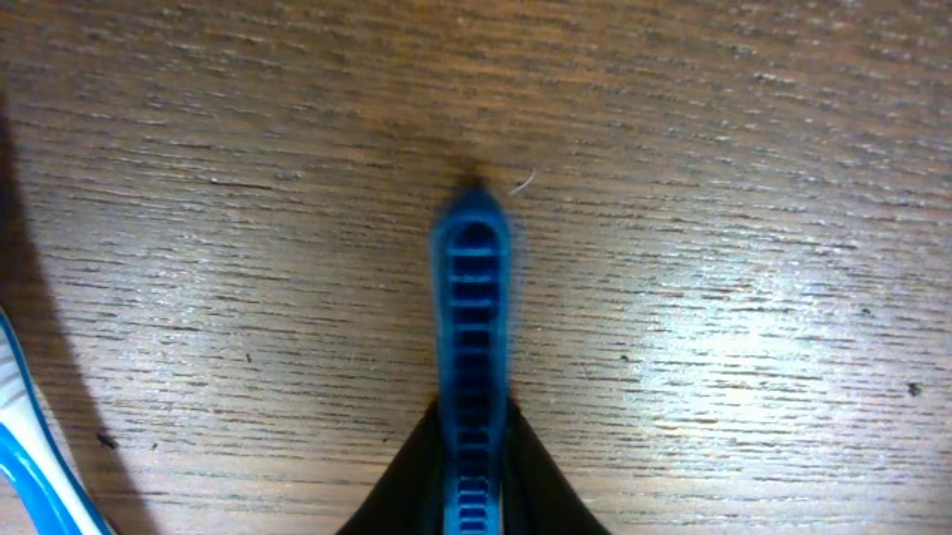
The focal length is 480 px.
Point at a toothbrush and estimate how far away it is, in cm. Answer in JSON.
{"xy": [470, 232], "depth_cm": 7.1}
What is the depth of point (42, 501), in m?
0.091
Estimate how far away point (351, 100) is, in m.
0.064
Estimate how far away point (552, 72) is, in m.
0.062
